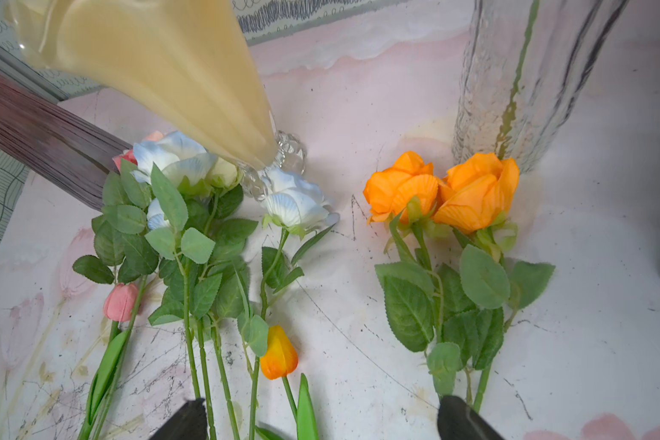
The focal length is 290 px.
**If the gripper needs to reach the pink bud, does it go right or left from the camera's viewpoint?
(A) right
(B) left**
B

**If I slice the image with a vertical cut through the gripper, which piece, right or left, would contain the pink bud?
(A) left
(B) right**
A

